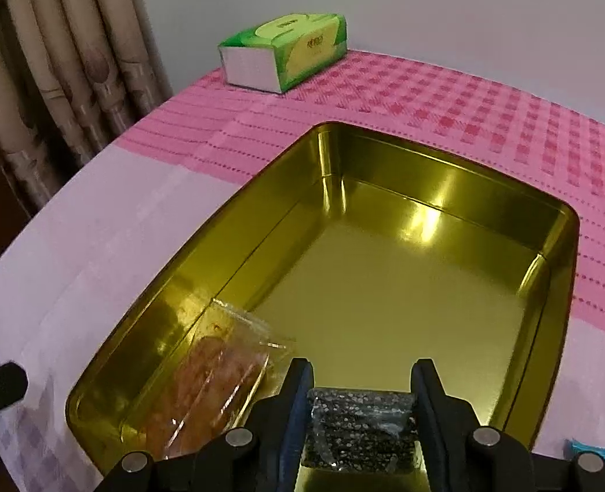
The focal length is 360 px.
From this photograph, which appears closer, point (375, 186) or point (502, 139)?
point (375, 186)

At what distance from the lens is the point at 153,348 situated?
0.172 m

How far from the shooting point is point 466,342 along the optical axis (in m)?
0.168

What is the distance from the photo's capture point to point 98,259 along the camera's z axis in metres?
0.255

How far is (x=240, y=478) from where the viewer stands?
0.218 ft

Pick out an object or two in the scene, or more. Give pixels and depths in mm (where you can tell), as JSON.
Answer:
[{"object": "dark speckled snack packet", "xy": [361, 429], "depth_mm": 94}, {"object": "gold tin", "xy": [555, 255]}]

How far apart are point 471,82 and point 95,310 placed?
17.20 inches

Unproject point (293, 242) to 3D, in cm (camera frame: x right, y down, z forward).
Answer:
(-0.6, -0.2, 22.7)

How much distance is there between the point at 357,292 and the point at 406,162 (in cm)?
8.8

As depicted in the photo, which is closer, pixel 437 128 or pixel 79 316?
pixel 79 316

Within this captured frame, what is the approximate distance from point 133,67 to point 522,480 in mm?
898

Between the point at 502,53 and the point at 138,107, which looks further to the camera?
the point at 138,107

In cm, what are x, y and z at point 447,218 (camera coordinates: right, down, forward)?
(9.5, -1.9, 22.2)

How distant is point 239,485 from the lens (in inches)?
2.54

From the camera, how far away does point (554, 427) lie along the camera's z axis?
12.9cm

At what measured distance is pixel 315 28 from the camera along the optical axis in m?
0.362

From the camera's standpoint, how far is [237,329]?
18.4 cm

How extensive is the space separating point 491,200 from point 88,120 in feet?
2.665
